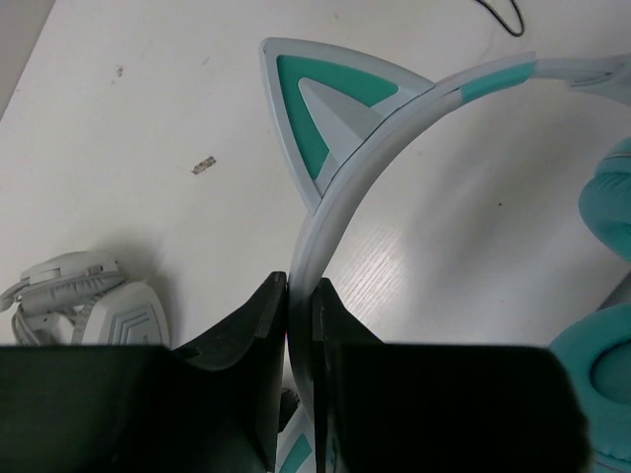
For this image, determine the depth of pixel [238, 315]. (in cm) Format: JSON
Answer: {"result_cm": 10.0}
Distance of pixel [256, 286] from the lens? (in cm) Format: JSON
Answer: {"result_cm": 40.8}
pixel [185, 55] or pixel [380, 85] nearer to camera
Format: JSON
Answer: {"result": "pixel [380, 85]"}
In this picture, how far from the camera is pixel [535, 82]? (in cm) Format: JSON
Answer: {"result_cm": 32.6}
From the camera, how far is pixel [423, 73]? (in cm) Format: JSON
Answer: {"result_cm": 35.4}
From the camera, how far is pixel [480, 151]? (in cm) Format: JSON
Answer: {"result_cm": 34.1}
